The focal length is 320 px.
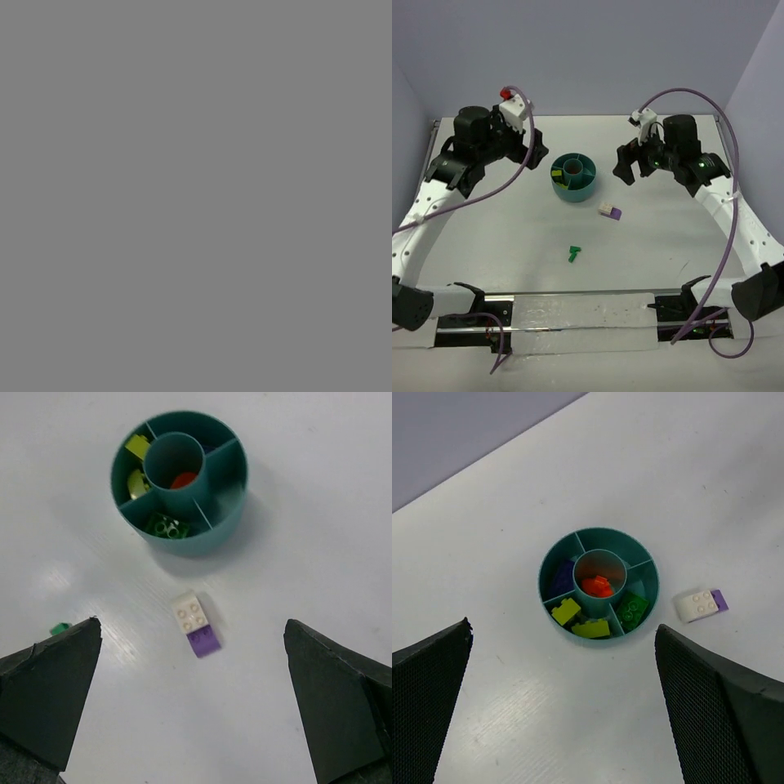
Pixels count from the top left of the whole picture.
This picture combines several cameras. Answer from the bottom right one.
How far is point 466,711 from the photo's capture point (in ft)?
1.40

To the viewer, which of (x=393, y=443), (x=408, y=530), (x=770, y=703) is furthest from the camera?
(x=408, y=530)

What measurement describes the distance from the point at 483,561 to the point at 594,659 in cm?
22.9

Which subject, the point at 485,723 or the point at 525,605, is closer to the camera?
the point at 485,723

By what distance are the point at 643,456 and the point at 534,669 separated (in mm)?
409

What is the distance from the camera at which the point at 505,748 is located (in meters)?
0.41

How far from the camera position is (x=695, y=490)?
0.55 meters

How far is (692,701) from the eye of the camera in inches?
4.04

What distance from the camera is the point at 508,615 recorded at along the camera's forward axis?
1.546 feet

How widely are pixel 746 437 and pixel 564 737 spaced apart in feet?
1.95

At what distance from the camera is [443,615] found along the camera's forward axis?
0.47m

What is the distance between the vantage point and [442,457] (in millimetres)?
508

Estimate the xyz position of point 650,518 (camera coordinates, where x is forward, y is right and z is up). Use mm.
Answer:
(530, 102, 113)

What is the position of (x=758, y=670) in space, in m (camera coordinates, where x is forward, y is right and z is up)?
(0.454, 0.239, -0.115)

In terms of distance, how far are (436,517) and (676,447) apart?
43.8 cm

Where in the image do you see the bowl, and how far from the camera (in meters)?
(652,578), 0.417 meters

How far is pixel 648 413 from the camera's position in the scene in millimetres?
604

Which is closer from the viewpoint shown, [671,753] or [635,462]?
[671,753]
